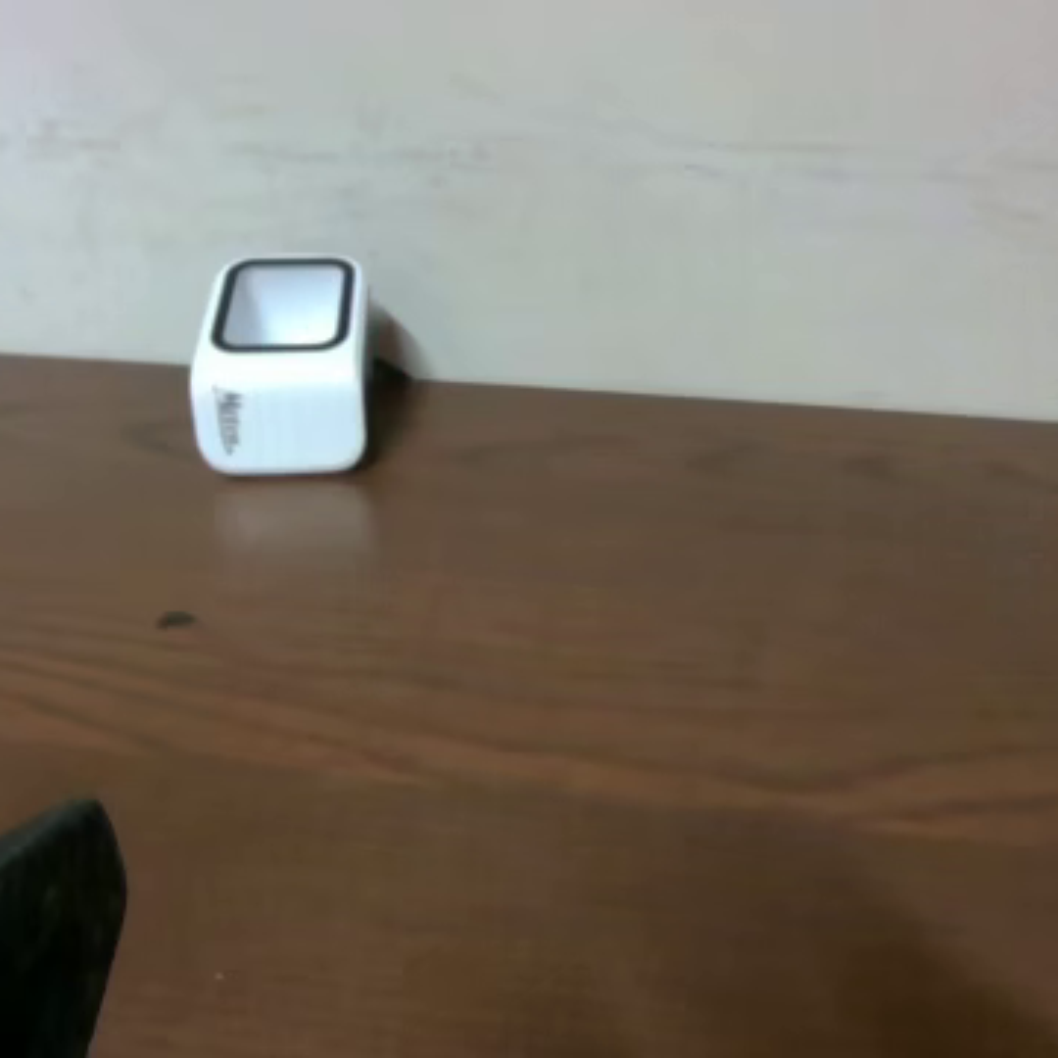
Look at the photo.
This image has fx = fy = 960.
Set the gripper width for the white barcode scanner at x=280, y=362: how wide is it? (in millimeters) Return JSON.
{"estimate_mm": 87}

From the camera, how far is the white barcode scanner at x=280, y=362? (in millimeters) Return JSON.
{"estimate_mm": 478}

